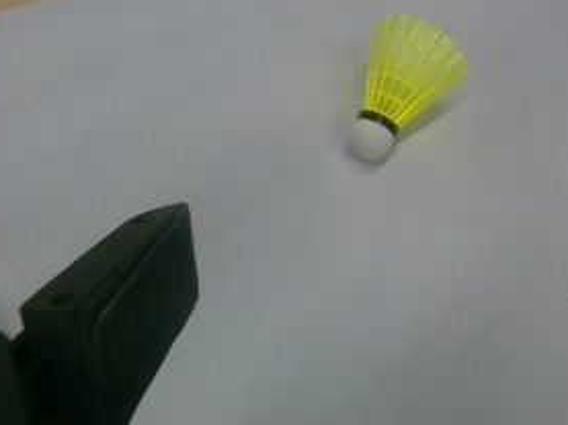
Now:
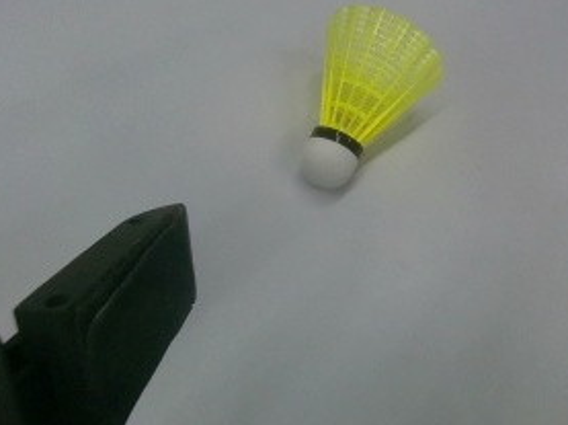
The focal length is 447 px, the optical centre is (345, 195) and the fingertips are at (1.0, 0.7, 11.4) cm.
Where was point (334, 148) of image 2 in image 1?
[376, 128]
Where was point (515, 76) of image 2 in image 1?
[527, 75]
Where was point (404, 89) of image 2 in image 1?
[434, 83]
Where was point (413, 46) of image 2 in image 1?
[442, 48]
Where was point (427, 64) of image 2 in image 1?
[453, 64]
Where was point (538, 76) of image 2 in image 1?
[546, 76]
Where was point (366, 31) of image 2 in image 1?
[405, 36]
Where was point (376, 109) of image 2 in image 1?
[410, 98]
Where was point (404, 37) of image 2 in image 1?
[436, 42]
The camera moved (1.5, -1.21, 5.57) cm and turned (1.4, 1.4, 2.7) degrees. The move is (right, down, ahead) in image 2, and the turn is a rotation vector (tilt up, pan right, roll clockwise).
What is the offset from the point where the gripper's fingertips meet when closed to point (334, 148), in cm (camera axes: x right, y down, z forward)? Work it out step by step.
Same point in image 1: (376, 128)
Lens distortion: small
With the camera's turn undone = (376, 128) rotated by (-1.4, -1.4, -2.7) degrees = (362, 138)
Parallax in x = 362 - 334 = 28 px
Pixels from centre = 362 - 345 = 17 px
Depth = (focal length × move right - pixels from centre × move ahead) / parallax = (447 × 1.5 - 17 × 5.57) / 28 = (670.5 - 94.69) / 28 = 575.81 / 28 = 20.6 cm
Right of the camera = (x - centre x) × depth / focal length = (334 - 345) × 20.6 / 447 = -0.5 cm
Down from the camera = (y - centre y) × depth / focal length = (148 - 195) × 20.6 / 447 = -2.2 cm
Offset = (right, down, depth) - fingertips = (-0.5, -2.2, 20.6) - (1.0, 0.7, 11.4) = (-1.5, -2.9, 9.2) cm
Between the fingers? no
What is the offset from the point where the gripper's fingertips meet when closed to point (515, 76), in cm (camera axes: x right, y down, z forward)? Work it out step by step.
Same point in image 1: (527, 75)
Lens distortion: small
With the camera's turn undone = (527, 75) rotated by (-1.4, -1.4, -2.7) degrees = (508, 80)
Parallax in x = 508 - 515 = -7 px, too small to triangulate
Estimated depth ≈ 29.4 cm
Right of the camera = (x - centre x) × depth / focal length = (515 - 345) × 29.4 / 447 = 11.2 cm
Down from the camera = (y - centre y) × depth / focal length = (76 - 195) × 29.4 / 447 = -7.8 cm
Offset = (right, down, depth) - fingertips = (11.2, -7.8, 29.4) - (1.0, 0.7, 11.4) = (10.2, -8.5, 18.0) cm
Between the fingers? no
